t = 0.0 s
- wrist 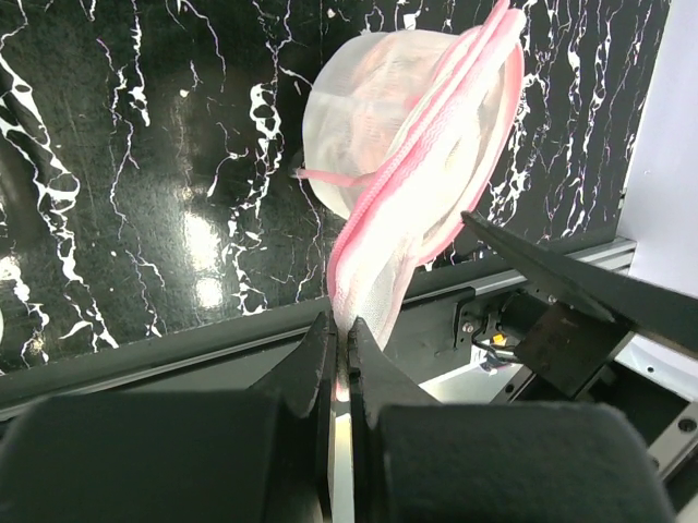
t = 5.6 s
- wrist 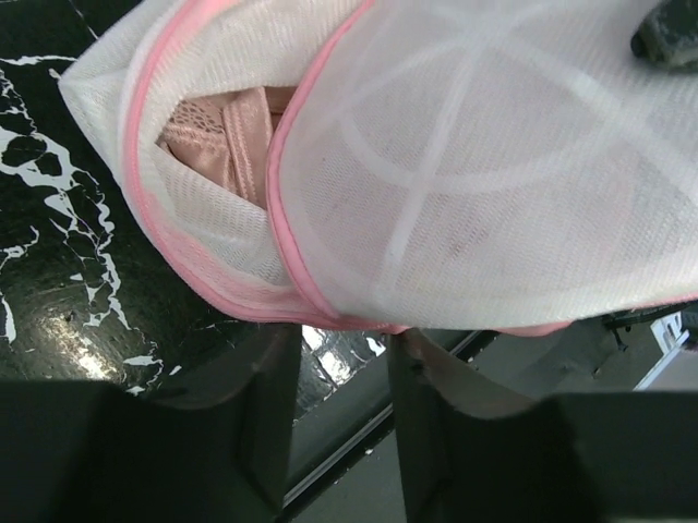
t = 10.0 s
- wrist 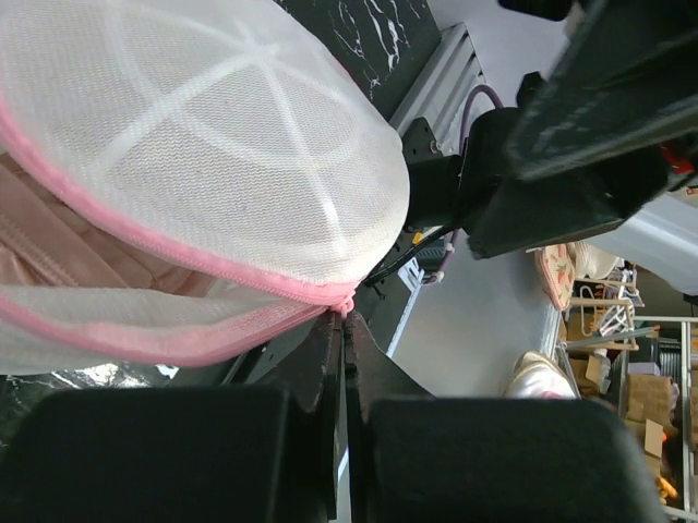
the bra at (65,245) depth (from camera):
19.1 cm
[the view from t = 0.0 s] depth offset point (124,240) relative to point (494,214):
-20.0 cm
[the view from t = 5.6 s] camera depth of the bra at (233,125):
15.7 cm
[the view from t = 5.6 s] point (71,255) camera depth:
18.9 cm
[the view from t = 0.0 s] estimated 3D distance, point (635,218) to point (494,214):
36.5 cm
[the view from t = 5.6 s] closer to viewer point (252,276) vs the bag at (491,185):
The bag at (491,185)
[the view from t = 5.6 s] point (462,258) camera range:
9.8 cm
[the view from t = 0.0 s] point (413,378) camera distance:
54.9 cm
